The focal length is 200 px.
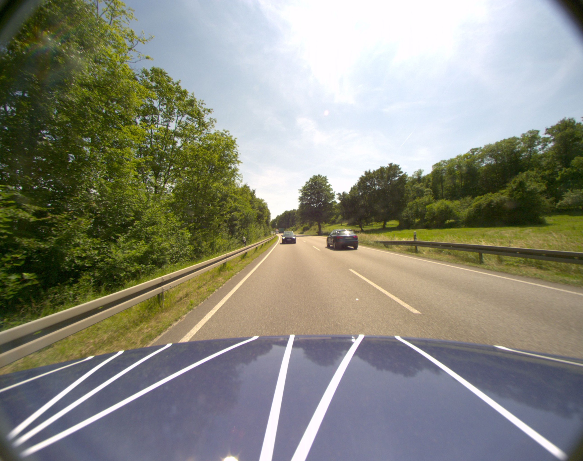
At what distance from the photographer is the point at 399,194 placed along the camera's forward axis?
5325 centimetres

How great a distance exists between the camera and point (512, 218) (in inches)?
1368

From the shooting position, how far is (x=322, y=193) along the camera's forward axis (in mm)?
60952

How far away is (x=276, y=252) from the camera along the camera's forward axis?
635 inches

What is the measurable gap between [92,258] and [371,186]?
59.6 meters

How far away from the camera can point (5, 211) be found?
424 cm

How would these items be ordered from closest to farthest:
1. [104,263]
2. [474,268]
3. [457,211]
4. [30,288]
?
[30,288]
[104,263]
[474,268]
[457,211]

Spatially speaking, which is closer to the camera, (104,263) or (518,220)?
(104,263)

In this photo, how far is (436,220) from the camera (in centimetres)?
4719

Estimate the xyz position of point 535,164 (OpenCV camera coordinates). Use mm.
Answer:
(81772, -23052, 68959)

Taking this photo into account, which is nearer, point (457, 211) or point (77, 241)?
point (77, 241)

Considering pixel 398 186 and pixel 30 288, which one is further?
pixel 398 186

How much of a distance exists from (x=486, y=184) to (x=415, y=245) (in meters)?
93.9

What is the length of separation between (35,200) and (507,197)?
5259 cm

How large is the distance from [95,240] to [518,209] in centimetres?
5265

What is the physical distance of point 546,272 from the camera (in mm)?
7007

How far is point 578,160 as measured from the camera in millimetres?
50388

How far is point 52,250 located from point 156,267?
14.9 feet

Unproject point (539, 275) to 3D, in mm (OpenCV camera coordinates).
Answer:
(8108, 1413, 6729)

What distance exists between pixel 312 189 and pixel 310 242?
133 ft

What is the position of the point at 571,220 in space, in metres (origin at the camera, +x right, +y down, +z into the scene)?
(44.60, -1.96, 32.70)

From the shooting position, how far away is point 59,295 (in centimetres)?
470

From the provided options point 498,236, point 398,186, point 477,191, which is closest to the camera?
point 498,236
